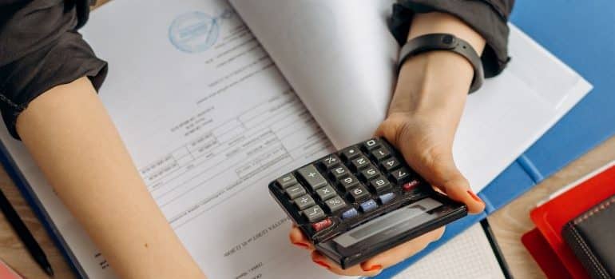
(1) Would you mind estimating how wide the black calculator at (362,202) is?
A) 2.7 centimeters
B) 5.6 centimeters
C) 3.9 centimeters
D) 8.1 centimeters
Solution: D
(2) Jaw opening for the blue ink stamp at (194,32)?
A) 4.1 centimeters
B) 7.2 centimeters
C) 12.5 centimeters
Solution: A
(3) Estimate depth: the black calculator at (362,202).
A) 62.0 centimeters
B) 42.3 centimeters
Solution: A
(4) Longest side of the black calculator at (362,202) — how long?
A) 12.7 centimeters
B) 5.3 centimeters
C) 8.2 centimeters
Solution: A
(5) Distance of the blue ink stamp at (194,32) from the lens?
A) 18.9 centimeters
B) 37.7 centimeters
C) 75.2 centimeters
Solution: C
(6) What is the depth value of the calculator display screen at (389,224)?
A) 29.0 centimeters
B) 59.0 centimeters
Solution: B
